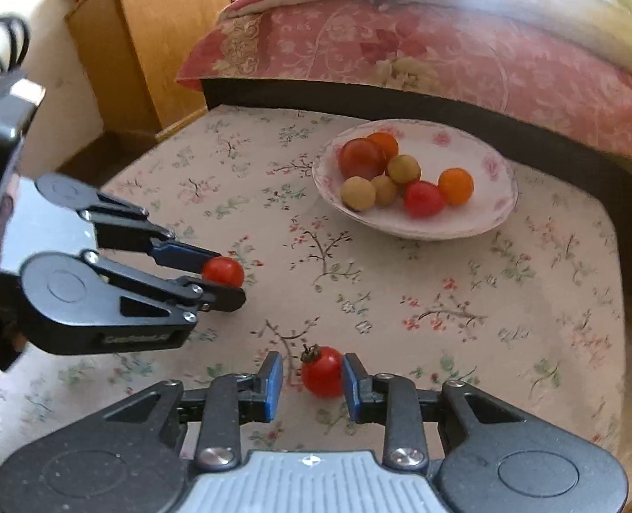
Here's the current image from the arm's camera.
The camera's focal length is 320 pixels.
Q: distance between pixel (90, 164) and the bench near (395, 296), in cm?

126.1

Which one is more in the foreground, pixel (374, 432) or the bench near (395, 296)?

pixel (374, 432)

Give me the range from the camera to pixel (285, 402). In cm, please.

17.8

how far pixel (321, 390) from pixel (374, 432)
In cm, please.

4.7

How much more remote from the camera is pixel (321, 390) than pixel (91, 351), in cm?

4.4

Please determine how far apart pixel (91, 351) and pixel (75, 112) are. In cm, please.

123.2

